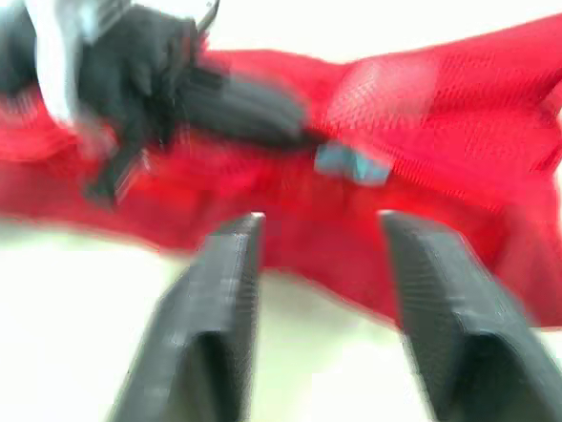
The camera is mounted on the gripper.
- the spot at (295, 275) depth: 19.5 cm
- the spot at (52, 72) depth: 15.2 cm
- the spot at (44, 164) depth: 24.9 cm
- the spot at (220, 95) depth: 17.2 cm
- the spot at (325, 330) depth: 17.8 cm
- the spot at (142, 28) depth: 15.9 cm
